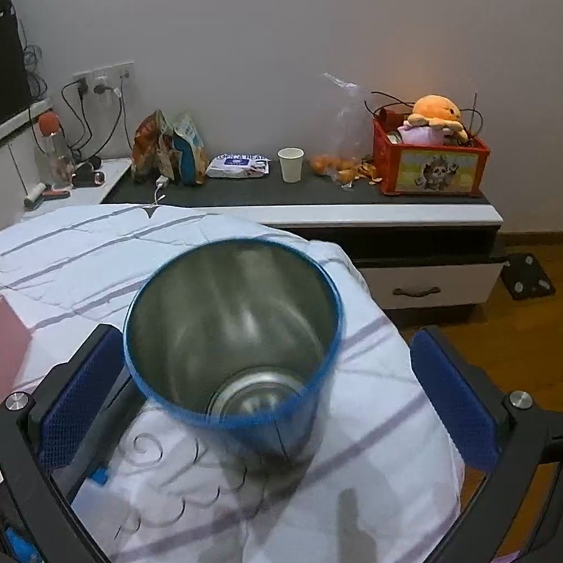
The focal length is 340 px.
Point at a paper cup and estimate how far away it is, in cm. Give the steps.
Position in the image: (290, 165)
Endpoints: (290, 148), (290, 183)
Span in the image = 183 - 148 = 35 px
Physical span: about 10.5 cm
Depth = focal length * physical span / span in the image = 340 * 10.5 / 35 = 102.0 cm
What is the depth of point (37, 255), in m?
0.29
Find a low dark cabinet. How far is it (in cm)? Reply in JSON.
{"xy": [383, 207], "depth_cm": 89.0}
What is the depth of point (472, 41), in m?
0.82
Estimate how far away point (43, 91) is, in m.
0.98
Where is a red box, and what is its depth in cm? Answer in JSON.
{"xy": [433, 168], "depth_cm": 87.3}
